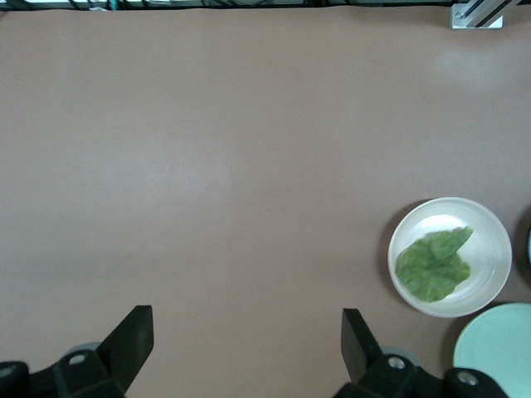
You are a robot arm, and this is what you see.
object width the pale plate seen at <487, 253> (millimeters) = 201
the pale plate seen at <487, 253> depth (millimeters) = 538
